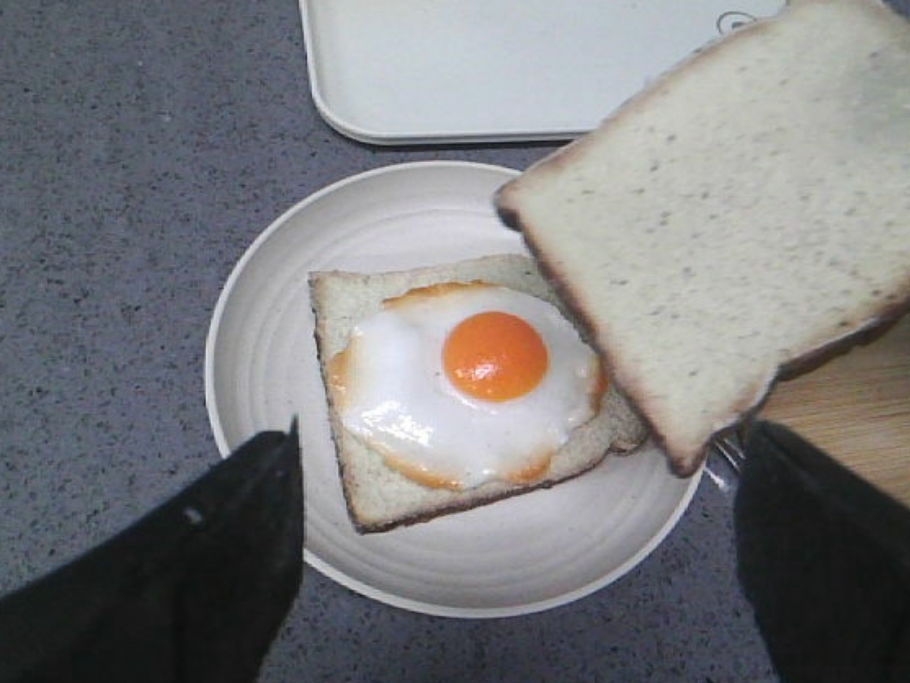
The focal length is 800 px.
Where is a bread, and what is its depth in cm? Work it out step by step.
Position in the image: (747, 221)
Opposite edges: (679, 63), (868, 336)
Apparent size = √((868 - 679)² + (336 - 63)²) = 332 px
Actual size ≈ 10.1 cm
Distance from the camera = focal length × actual size / apparent size = 800 × 10.1 / 332 = 24.3 cm
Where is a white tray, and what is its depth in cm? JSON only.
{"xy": [492, 36], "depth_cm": 46.1}
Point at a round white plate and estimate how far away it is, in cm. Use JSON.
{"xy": [536, 551], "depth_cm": 29.6}
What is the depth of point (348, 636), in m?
0.276
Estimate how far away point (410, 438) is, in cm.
29.3
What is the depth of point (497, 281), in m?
0.340
